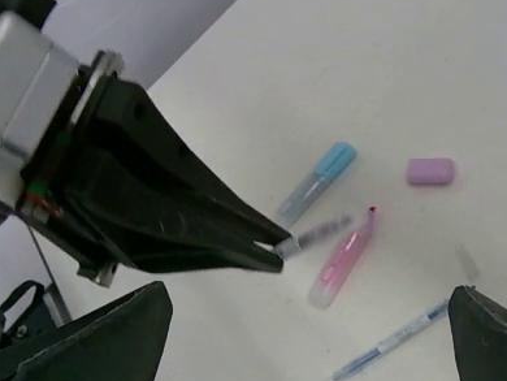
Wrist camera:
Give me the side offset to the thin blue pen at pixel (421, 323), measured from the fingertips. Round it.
right 0.08 m

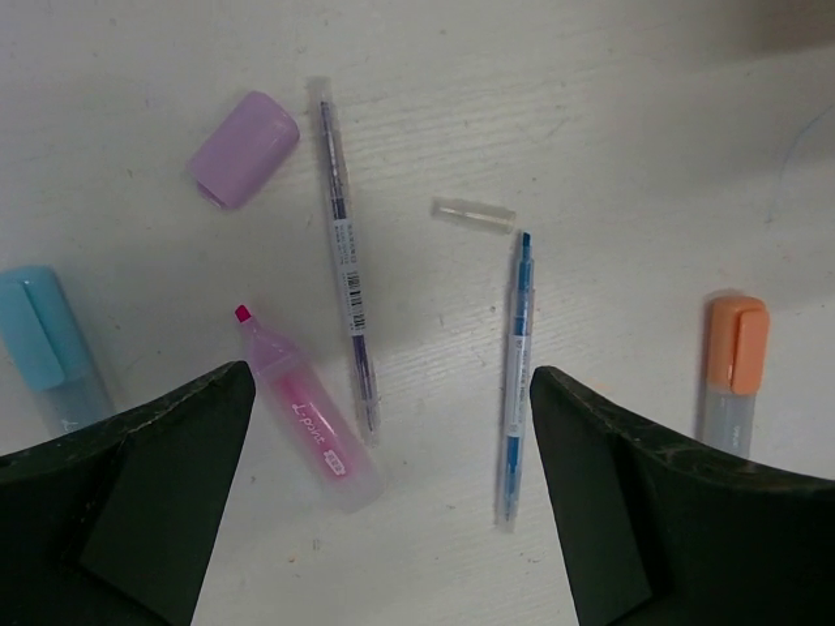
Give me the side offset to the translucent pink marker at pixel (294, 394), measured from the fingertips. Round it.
left 0.04 m

